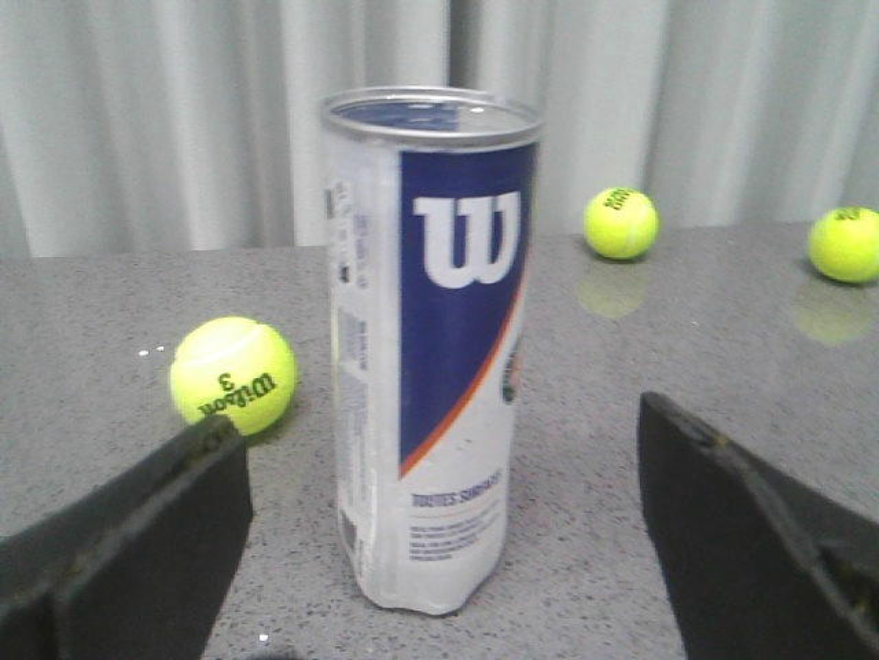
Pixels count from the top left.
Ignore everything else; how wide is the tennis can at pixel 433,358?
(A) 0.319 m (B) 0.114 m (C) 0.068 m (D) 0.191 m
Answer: (C) 0.068 m
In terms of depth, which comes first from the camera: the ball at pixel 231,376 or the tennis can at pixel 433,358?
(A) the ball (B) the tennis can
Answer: (B) the tennis can
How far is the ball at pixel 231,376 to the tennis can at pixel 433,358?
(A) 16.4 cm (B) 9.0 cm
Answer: (A) 16.4 cm
